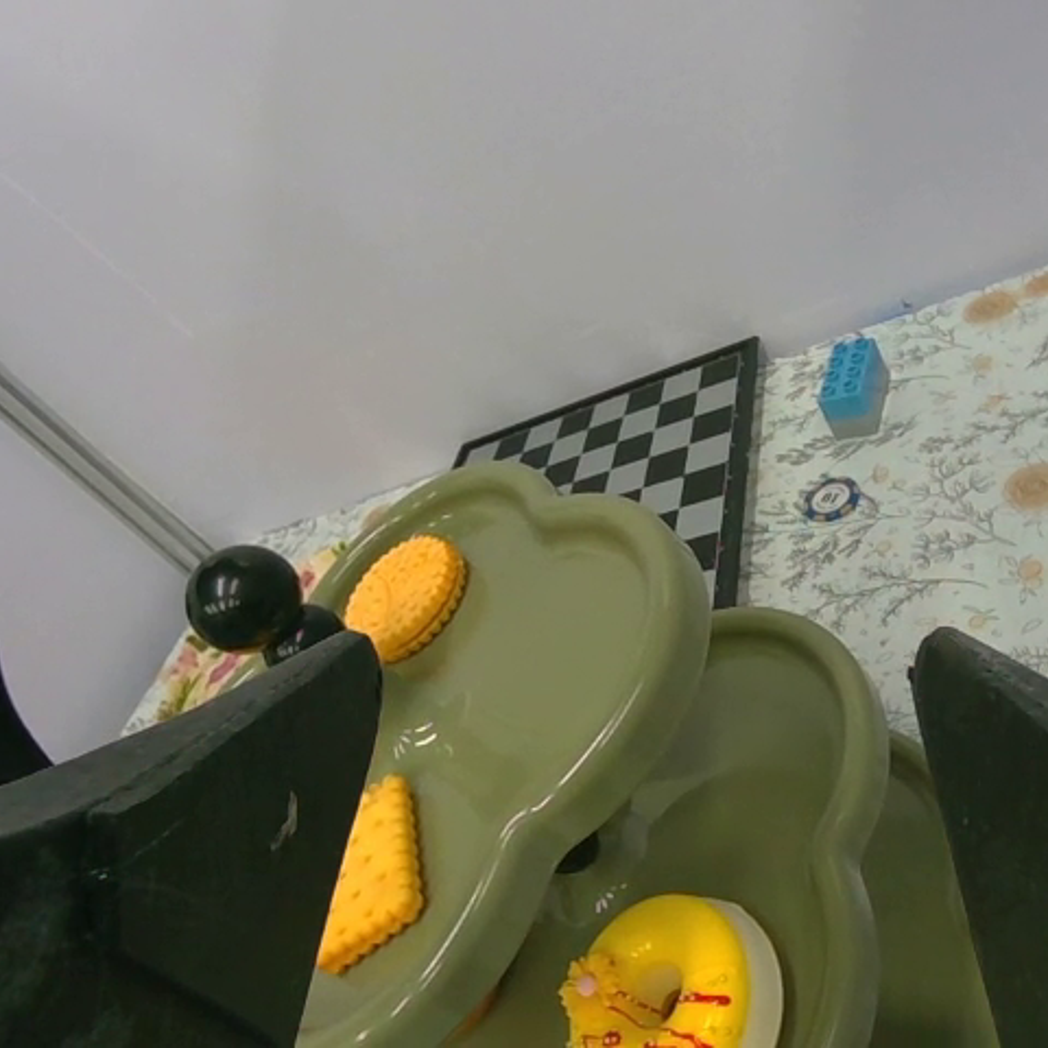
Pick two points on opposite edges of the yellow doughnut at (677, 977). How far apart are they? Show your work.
True size ≈ 6.5 cm
Edges: (570, 971), (778, 971)
Size in pixels = 778 - 570 = 208 px
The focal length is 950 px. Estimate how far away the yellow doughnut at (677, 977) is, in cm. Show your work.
Depth = focal length * true size / size in pixels = 950 * 6.5 / 208 = 29.7 cm
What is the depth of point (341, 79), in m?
0.689
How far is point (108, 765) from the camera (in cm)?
9.1
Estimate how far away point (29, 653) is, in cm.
90.6
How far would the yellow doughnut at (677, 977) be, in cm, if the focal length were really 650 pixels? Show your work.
Depth = focal length * true size / size in pixels = 650 * 6.5 / 208 = 20.3 cm
